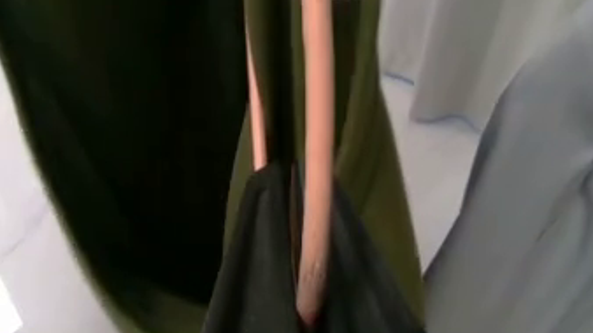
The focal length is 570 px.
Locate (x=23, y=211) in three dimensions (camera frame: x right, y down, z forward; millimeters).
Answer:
(-670, 108, 1334)

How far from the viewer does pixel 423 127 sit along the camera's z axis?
61.07 inches

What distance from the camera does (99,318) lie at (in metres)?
1.156

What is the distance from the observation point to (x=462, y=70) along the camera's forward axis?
1.425m

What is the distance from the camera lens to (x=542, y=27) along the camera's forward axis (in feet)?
3.964

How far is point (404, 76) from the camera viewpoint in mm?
1629

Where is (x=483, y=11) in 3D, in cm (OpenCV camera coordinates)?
(40.6, -34.0, 130.3)

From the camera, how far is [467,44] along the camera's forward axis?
1.374 metres

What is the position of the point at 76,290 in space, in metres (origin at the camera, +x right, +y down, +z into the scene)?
(-0.483, 0.270, 1.196)

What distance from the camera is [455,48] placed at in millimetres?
1381

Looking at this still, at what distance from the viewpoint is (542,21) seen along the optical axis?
3.937 ft

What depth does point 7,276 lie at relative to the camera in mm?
1214
